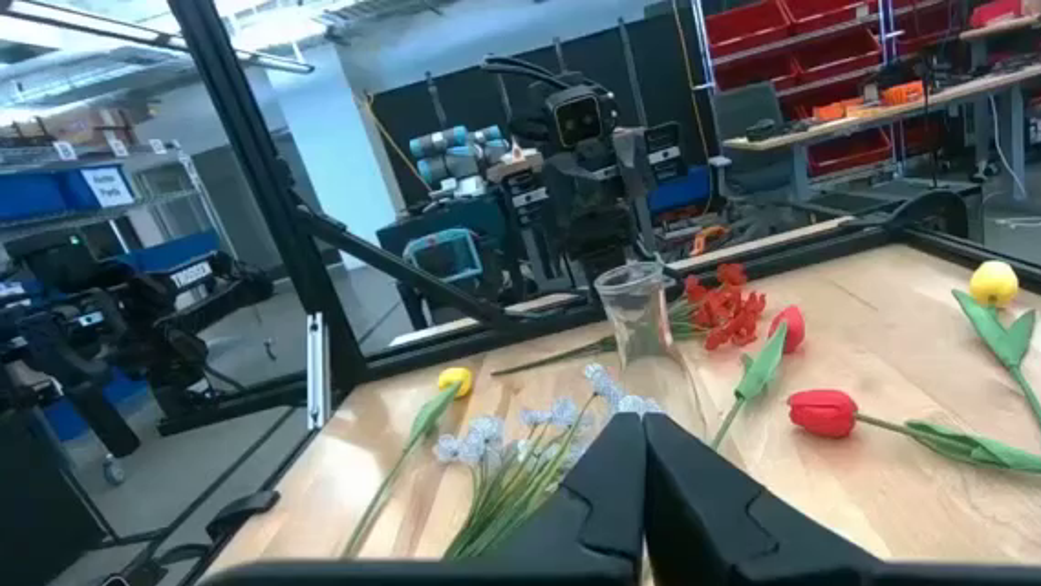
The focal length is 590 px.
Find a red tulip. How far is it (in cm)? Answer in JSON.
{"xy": [824, 409], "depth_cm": 39.9}
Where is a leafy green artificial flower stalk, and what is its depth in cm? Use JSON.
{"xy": [1010, 339], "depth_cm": 45.2}
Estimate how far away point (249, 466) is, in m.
2.988
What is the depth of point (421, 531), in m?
0.432
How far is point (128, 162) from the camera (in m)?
4.093
